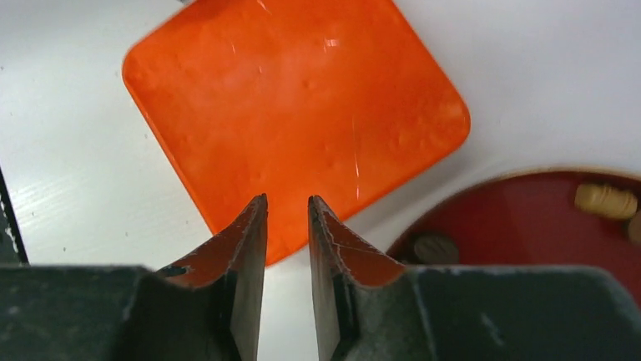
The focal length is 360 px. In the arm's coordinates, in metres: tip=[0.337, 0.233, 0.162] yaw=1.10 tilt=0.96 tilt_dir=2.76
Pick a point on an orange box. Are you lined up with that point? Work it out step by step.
Orange box: at (298, 99)
Spot straight below the gripper: (304, 196)
Error right in the picture ≈ -0.004 m
Error up in the picture ≈ 0.064 m
Picture right, in the arm's axes = (cos(yaw), sin(yaw)) = (cos(1.10), sin(1.10)) = (0.454, 0.891)
Picture up, in the arm's axes = (-sin(yaw), cos(yaw)) = (-0.891, 0.454)
Move = error right × picture right + error up × picture up = -0.004 × (0.454, 0.891) + 0.064 × (-0.891, 0.454) = (-0.059, 0.025) m
Target = tip + move = (0.337, 0.233) + (-0.059, 0.025) = (0.278, 0.258) m
Distance to move = √((-0.059)² + 0.025²) = 0.064 m
Lined up (within 0.02 m)? 0.064 ≥ 0.02, so no
